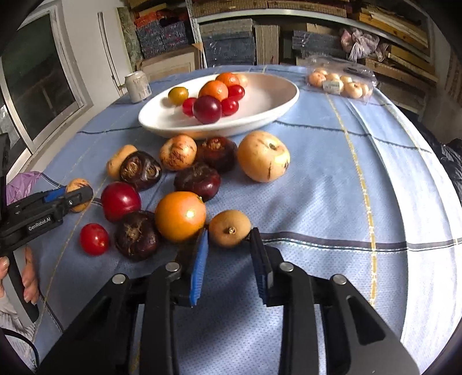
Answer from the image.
The red plum or the orange fruit at 180,216: which one is farther away from the camera?

The red plum

Give your best guess for how wide the large yellow fruit at 263,155 is.

4.6cm

Which is at less depth: the large yellow fruit at 263,155 or the small brown fruit at 229,232?

The small brown fruit

